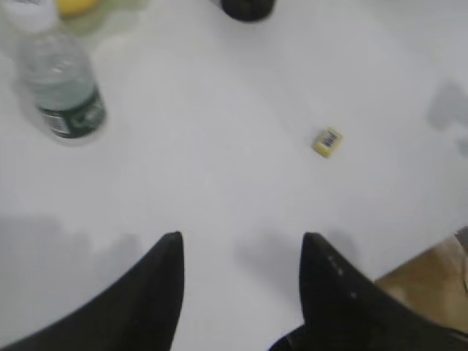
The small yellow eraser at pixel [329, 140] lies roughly 32.2 cm from the fingertips.
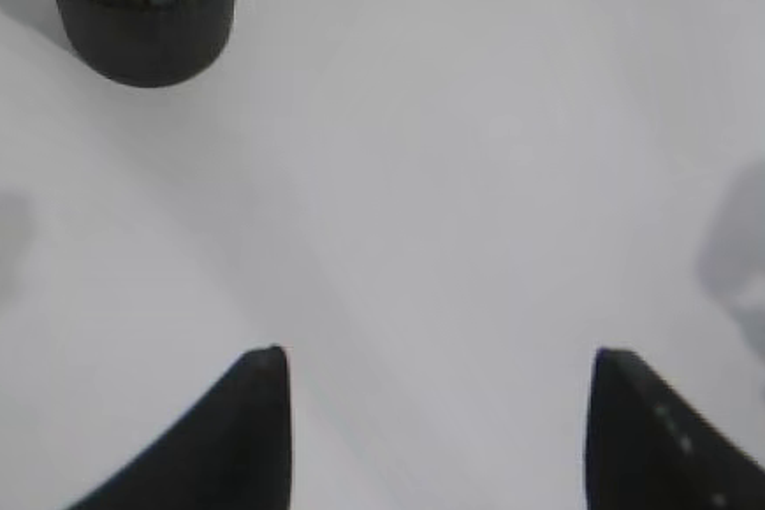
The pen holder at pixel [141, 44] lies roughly 27.8 cm from the fingertips.
